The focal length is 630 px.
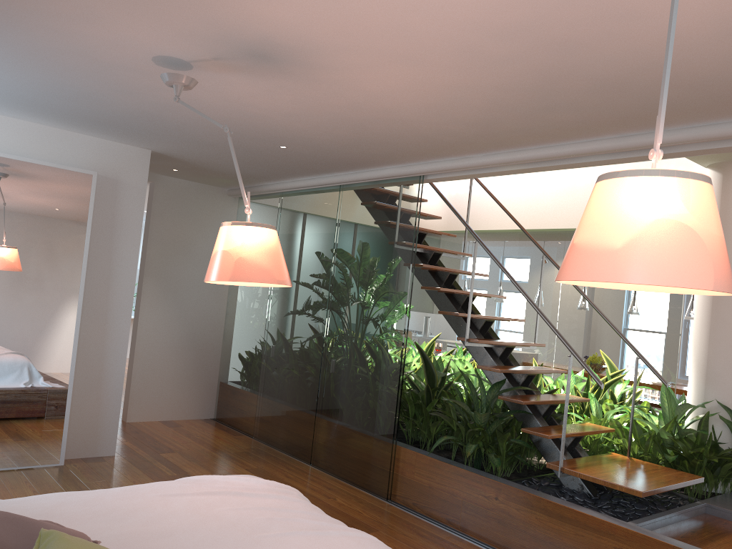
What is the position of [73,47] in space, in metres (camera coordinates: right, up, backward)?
(-1.29, 1.00, -2.79)

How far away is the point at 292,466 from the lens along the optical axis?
5019 millimetres

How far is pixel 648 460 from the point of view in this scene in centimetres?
416

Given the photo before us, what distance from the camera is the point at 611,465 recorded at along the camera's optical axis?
386 cm

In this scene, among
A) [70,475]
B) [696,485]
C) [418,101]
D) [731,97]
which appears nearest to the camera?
[731,97]

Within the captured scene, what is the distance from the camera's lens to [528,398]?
4082 mm

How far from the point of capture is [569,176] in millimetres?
6226

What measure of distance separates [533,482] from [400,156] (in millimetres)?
2261

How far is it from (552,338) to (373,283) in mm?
2496

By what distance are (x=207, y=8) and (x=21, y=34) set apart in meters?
1.01

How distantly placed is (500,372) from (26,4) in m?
3.18

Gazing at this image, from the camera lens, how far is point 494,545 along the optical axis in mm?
3753

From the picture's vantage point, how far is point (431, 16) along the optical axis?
83.8 inches

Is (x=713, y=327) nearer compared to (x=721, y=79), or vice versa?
(x=721, y=79)

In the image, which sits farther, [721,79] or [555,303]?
[555,303]

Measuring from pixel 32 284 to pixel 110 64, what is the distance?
1998 mm

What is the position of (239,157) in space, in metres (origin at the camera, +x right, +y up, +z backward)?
(-0.96, 0.89, -4.82)

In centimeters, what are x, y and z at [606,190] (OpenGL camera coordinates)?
(50, 17, -132)

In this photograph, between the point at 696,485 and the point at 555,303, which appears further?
the point at 555,303

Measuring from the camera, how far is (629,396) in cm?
538

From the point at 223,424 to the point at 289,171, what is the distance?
2691 millimetres

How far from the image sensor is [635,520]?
3.33m

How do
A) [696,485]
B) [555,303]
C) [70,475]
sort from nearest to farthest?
[696,485] → [70,475] → [555,303]
